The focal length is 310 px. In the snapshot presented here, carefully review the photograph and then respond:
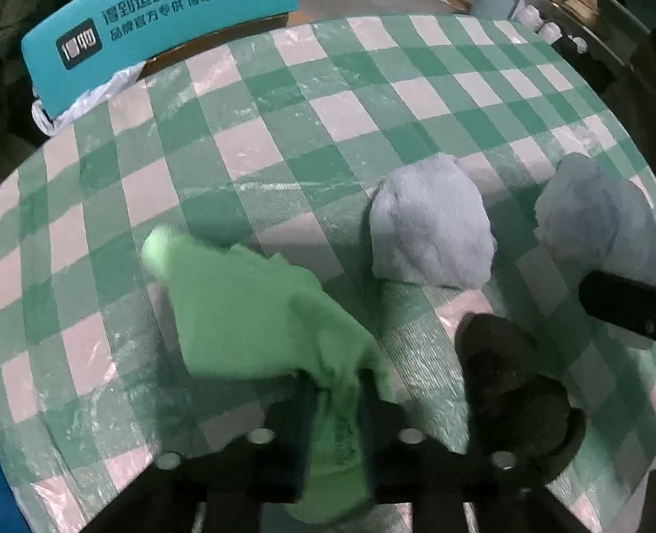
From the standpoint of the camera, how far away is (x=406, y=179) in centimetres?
11.7

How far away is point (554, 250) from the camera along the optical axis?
98 mm

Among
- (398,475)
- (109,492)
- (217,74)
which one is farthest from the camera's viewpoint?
(217,74)

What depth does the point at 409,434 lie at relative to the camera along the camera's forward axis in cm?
7.3

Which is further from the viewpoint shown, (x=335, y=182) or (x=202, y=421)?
(x=335, y=182)

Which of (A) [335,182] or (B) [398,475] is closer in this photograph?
(B) [398,475]

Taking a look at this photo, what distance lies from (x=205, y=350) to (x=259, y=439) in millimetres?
47

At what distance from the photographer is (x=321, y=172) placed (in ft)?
0.506

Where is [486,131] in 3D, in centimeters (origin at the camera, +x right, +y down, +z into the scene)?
(10.7, -9.5, 17.4)

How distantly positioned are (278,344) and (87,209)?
0.455ft

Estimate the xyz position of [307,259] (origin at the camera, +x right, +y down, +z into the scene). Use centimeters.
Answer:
(-0.9, -0.3, 14.0)

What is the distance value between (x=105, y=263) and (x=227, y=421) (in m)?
0.101

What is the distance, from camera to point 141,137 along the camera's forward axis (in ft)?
0.483

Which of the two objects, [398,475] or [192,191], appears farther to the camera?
[192,191]

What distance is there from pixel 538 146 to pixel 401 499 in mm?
236

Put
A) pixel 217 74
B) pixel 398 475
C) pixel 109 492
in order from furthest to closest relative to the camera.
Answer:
pixel 217 74 > pixel 109 492 > pixel 398 475

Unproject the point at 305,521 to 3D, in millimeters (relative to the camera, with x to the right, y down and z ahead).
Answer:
(-10, 108, 96)

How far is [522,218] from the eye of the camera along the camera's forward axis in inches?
6.15

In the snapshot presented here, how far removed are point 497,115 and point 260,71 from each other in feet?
0.548

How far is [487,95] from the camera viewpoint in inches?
7.29

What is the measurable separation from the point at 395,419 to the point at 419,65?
0.744 feet

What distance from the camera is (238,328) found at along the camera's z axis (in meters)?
0.109

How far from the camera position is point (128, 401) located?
0.354ft
